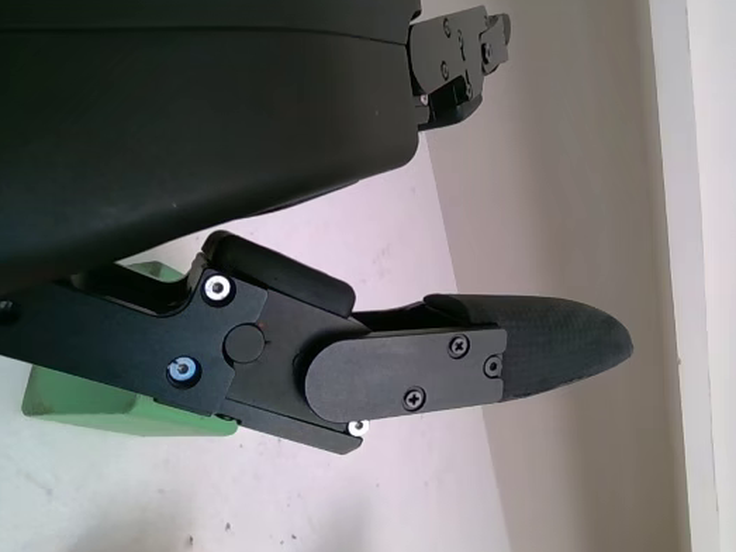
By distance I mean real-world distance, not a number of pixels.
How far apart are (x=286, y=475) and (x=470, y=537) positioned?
0.282m

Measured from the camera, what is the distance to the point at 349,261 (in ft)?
1.303

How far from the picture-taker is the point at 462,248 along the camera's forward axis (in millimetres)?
656

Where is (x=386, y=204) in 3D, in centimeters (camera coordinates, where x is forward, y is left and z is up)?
(49.2, -1.6, 6.3)

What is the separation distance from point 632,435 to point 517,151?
346 mm

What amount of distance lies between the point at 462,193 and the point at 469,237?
5.2 centimetres

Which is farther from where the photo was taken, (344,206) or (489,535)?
(489,535)

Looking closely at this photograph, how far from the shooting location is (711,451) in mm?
547

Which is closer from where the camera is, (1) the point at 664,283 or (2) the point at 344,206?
(2) the point at 344,206

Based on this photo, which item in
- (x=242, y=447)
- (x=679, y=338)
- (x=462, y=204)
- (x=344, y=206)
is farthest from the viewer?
(x=462, y=204)

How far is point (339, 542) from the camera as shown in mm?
298

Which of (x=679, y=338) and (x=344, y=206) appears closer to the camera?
(x=344, y=206)

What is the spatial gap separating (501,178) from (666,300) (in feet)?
0.698

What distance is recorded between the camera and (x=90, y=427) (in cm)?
18.1

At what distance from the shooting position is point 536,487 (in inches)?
25.81

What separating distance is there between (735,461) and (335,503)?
508 millimetres

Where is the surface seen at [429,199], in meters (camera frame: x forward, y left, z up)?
(0.626, -0.070, 0.087)

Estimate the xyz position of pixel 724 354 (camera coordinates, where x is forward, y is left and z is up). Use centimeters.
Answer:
(56.0, -36.5, -8.0)

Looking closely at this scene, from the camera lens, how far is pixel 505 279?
64.1cm

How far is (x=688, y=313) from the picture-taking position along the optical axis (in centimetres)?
51.8

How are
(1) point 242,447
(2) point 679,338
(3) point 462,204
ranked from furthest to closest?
(3) point 462,204 → (2) point 679,338 → (1) point 242,447

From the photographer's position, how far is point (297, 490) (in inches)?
10.80

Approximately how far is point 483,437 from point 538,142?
31.5cm
